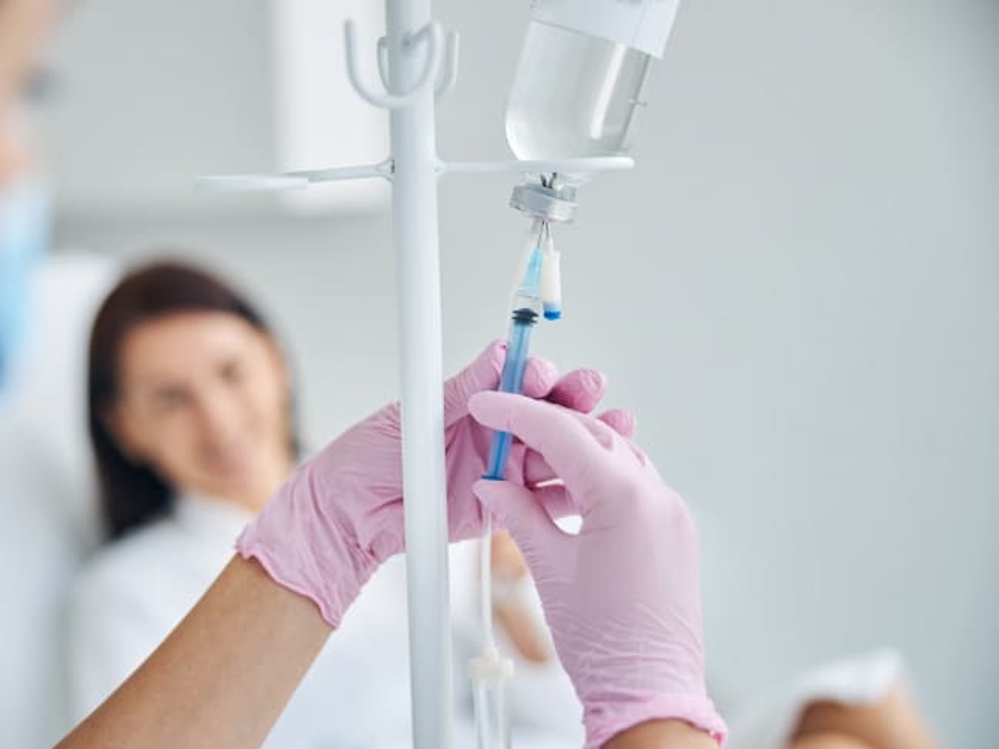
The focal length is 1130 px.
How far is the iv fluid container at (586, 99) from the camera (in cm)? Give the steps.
Edge pixels: (561, 27), (525, 160)
Real size ≈ 9.8 cm
Apparent size = √((561 - 525)² + (160 - 27)²) = 138 px
Distance = focal length · real size / apparent size = 1130 · 9.8 / 138 = 80.2 cm
